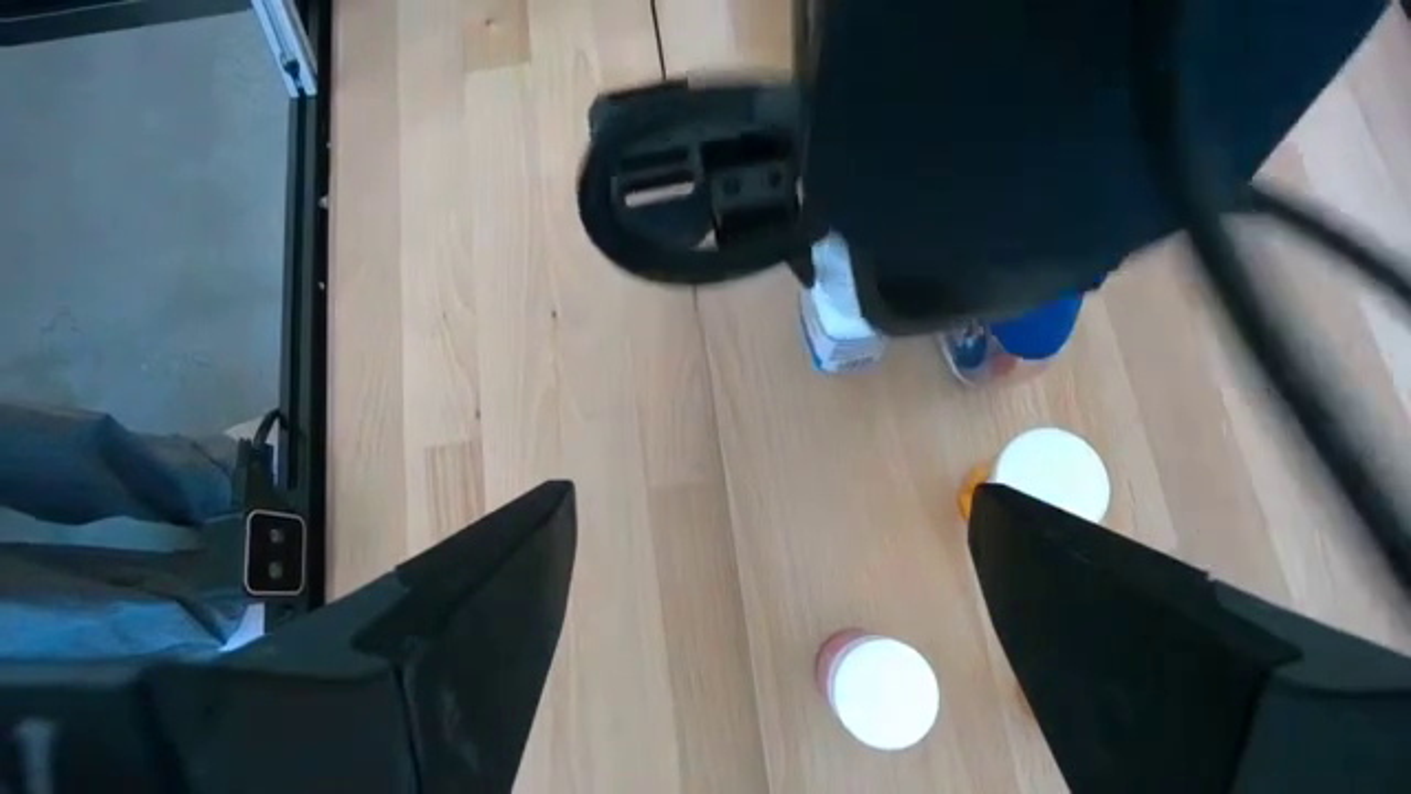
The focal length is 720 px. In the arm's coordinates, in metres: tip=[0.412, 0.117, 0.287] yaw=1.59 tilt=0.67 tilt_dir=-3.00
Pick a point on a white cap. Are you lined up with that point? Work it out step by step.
White cap: pixel (885, 691)
Where the gripper would land if it went straight down: (771, 588)
Gap right in the image ≈ 0.041 m
Gap up in the image ≈ -0.041 m
Image right, in the arm's axes = (cos(yaw), sin(yaw)) = (cos(1.59), sin(1.59)) = (-0.019, 1.000)
Image up, in the arm's axes = (-sin(yaw), cos(yaw)) = (-1.000, -0.019)
Move = gap right × image right + gap up × image up = 0.041 × (-0.019, 1.000) + (-0.041) × (-1.000, -0.019) = (0.040, 0.042) m
Goal = tip + move = (0.412, 0.117) + (0.040, 0.042) = (0.452, 0.159) m
Distance to move = √(0.040² + 0.042²) = 0.058 m
Lined up (within 0.02 m)? 0.058 ≥ 0.02, so no
